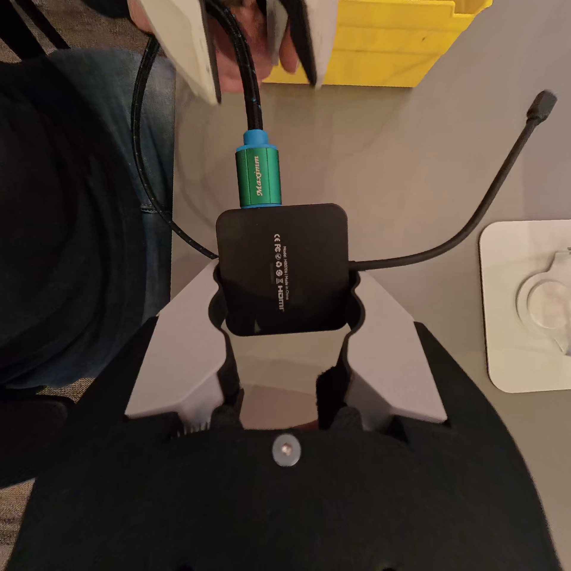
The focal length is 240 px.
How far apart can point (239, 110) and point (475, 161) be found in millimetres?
326

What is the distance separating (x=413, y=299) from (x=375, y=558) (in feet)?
1.052

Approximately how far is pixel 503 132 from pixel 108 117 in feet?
1.746

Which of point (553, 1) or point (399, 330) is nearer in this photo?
point (399, 330)

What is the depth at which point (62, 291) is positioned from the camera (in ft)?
0.814

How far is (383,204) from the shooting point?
1.047 ft

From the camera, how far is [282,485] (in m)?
0.045

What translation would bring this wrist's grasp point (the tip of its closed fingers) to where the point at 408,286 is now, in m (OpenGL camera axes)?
(0.163, -0.016, -0.164)

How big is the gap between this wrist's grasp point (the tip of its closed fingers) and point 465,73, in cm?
41.3

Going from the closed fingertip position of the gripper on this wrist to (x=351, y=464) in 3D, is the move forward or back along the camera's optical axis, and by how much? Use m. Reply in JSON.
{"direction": "back", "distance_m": 0.105}

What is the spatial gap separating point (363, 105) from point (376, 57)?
0.051 metres

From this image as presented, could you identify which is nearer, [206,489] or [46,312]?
[206,489]

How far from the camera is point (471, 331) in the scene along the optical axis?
0.319 m

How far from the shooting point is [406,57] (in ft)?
0.905

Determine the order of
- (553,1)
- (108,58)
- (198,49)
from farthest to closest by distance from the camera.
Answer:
(553,1) → (108,58) → (198,49)

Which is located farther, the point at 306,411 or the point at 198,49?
the point at 306,411

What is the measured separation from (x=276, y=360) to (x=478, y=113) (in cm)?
43.4

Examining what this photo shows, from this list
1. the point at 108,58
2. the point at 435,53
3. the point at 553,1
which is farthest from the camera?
the point at 553,1

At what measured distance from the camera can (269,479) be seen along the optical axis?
0.045 meters

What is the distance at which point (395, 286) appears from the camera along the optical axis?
0.316 m

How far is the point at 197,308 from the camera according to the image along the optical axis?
0.093 metres

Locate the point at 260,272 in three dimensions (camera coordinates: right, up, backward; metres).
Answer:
(-0.012, 0.006, -0.113)

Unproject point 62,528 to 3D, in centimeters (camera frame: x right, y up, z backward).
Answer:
(-3.9, -4.3, -4.2)

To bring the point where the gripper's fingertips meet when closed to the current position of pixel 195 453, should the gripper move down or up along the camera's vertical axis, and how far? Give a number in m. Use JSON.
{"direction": "down", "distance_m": 0.049}

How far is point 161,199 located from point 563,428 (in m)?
0.632

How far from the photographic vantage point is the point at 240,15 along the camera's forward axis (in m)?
0.139

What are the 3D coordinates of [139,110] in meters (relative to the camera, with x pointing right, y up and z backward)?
(-0.113, 0.135, -0.185)
